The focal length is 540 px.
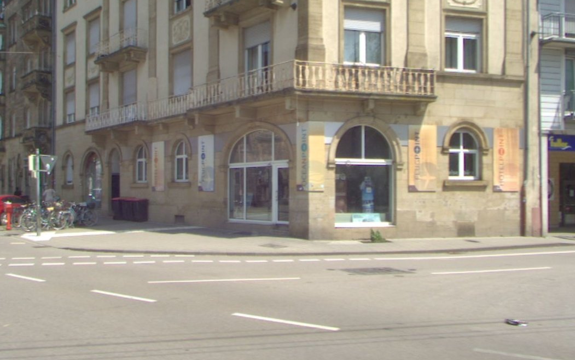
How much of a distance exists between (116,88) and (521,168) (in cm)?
1973

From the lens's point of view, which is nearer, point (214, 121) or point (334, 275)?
point (334, 275)

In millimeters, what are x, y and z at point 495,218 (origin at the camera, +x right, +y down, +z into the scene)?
(7464, 1325, 20212)

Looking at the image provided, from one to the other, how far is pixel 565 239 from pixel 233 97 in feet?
43.7

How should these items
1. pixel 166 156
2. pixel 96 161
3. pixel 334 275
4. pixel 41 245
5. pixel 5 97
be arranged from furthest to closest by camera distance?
pixel 5 97
pixel 96 161
pixel 166 156
pixel 41 245
pixel 334 275

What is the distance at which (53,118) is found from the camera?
3445 cm

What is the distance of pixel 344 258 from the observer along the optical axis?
47.2 ft

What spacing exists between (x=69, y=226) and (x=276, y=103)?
10907 millimetres

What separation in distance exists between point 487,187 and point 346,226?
18.6ft

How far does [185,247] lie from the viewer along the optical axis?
607 inches

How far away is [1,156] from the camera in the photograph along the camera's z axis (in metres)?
42.8

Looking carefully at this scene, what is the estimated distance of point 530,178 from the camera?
20748 mm

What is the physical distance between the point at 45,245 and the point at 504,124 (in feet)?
54.7

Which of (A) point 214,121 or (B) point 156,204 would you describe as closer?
(A) point 214,121

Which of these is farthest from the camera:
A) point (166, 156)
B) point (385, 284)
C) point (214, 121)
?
point (166, 156)

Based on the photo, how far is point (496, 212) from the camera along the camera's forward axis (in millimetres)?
20243

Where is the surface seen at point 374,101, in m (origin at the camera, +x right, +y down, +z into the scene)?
(2.85, -2.53, 18.29)

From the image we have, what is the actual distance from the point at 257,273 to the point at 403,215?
9.14 meters

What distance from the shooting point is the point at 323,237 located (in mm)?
17942

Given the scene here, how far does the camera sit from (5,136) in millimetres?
42387

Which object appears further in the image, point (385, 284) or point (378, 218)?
point (378, 218)

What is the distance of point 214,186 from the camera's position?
70.8 ft

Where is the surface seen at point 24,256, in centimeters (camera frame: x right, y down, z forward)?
(-684, 191, 1337)
